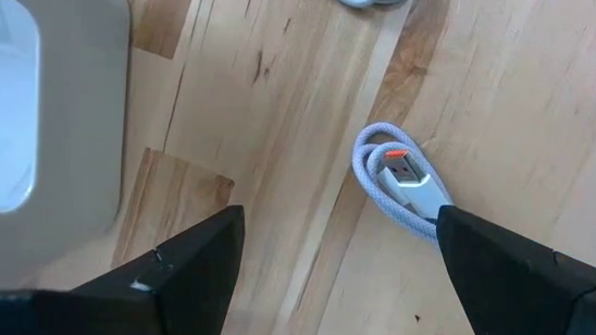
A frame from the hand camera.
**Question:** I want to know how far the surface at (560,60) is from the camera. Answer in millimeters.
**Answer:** 132 millimeters

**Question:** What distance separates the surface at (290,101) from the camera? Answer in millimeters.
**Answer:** 149 millimeters

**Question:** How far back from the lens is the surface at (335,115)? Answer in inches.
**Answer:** 5.8 inches

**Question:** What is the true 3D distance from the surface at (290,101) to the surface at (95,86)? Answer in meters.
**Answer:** 0.076 meters

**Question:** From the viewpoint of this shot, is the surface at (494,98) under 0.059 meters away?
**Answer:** no

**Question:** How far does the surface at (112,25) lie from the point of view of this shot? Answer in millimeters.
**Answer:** 138 millimeters

